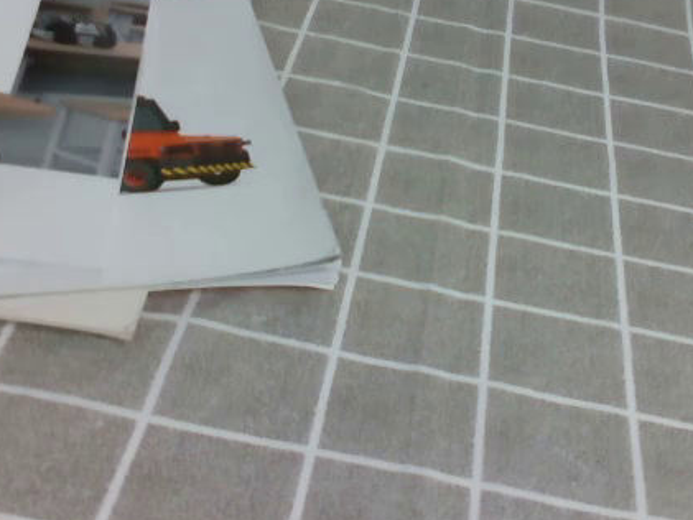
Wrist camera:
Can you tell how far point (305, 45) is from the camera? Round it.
~0.45 meters
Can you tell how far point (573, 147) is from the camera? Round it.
~0.42 meters
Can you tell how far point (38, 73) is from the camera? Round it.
~0.38 meters
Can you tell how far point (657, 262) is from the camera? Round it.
~0.37 meters
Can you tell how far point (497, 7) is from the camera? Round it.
~0.50 meters
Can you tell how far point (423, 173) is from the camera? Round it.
~0.39 meters
